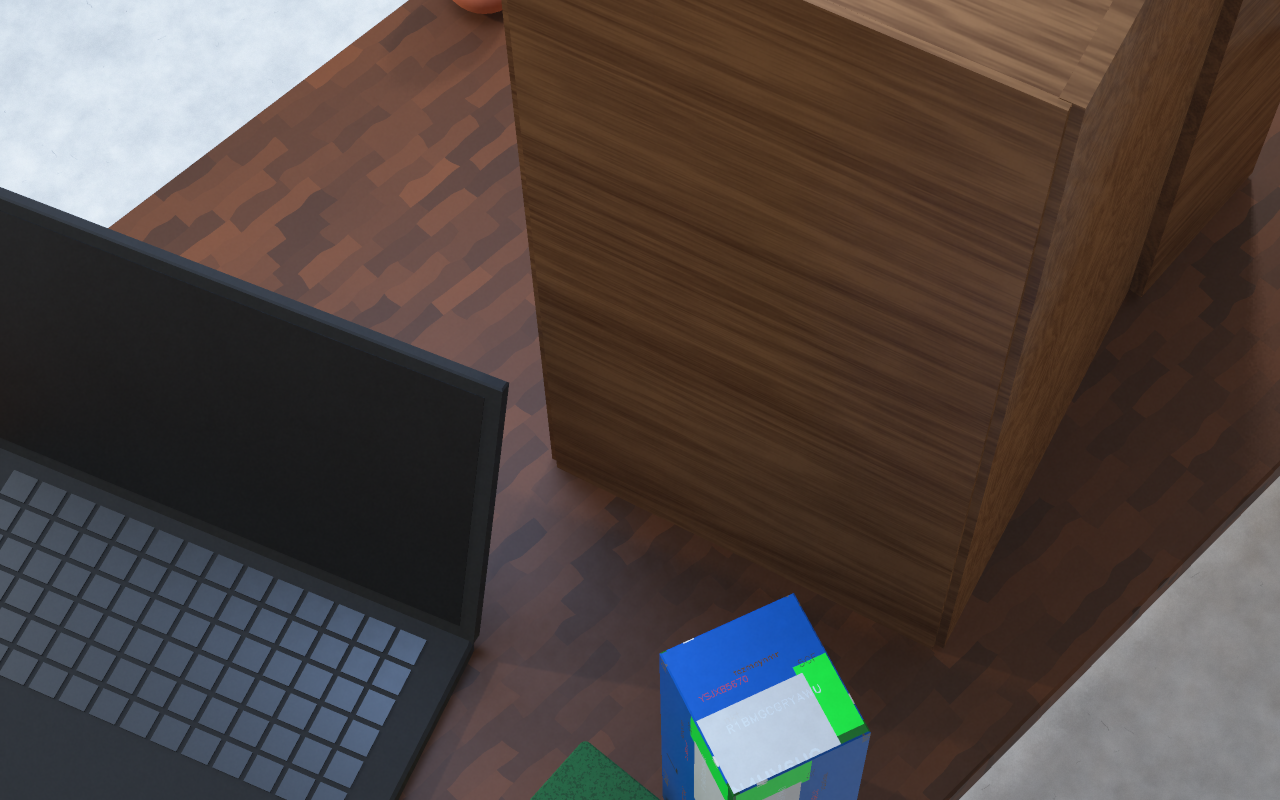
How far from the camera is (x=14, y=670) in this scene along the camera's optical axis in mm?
1259

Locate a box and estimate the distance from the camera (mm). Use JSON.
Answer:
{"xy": [759, 714], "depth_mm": 1036}

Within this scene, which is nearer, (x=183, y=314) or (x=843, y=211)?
(x=843, y=211)

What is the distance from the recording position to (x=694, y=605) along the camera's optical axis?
1.284 m

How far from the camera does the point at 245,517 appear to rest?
4.180 feet

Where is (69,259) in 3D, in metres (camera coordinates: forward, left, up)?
(1.201, 0.297, 0.073)

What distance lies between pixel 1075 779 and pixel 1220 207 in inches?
31.40

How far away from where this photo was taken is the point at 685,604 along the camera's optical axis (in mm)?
1285

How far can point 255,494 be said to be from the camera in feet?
4.128

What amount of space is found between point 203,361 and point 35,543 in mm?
173

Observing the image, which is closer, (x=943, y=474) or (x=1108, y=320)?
(x=943, y=474)

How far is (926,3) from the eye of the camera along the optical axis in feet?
2.770

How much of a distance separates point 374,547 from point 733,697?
282 mm

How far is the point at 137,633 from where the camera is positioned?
1.268m

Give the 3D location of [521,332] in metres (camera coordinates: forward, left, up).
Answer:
(1.369, 0.070, 0.040)

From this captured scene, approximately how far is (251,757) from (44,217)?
1.002 feet

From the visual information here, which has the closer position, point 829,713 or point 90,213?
point 829,713

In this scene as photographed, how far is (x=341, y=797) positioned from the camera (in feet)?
4.008
